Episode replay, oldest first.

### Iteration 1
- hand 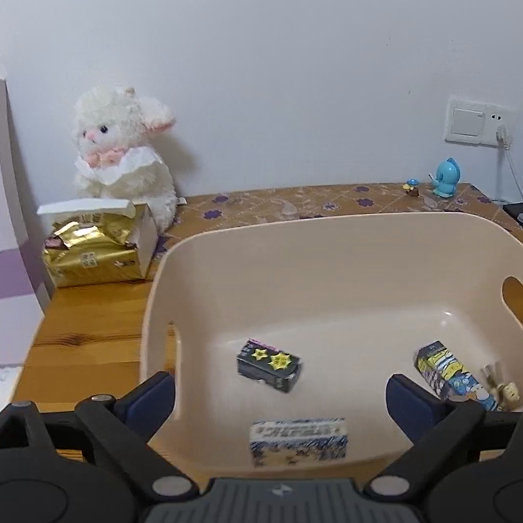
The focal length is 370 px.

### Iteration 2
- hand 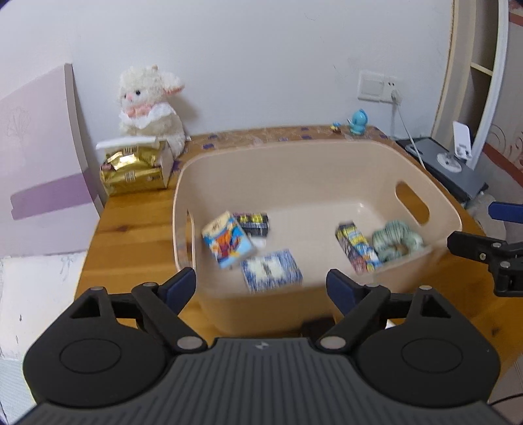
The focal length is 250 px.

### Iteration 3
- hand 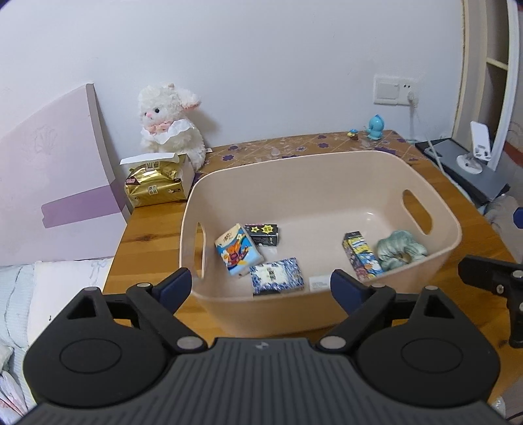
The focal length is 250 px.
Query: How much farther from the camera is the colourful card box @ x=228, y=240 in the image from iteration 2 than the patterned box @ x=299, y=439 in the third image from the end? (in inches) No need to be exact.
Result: 3 inches.
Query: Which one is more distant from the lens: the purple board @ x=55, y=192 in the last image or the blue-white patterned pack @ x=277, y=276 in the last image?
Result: The purple board.
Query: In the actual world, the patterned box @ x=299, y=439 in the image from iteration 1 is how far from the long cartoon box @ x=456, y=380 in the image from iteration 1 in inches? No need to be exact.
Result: 6 inches.
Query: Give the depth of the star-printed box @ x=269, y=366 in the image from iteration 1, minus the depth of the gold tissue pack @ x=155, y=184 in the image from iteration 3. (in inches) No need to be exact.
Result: -6 inches.
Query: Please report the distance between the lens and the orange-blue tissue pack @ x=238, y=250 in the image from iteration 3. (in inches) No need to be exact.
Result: 13 inches.
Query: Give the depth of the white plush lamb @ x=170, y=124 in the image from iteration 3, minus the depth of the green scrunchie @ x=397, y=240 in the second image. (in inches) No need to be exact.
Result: 9 inches.
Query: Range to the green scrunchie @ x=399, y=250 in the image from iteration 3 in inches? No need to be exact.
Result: 11 inches.
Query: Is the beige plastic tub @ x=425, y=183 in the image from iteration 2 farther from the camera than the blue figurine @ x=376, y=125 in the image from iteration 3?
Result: No.
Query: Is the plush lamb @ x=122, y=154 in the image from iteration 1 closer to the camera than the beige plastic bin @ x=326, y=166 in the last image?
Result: No.
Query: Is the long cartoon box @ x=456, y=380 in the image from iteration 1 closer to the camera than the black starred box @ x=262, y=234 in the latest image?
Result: Yes.
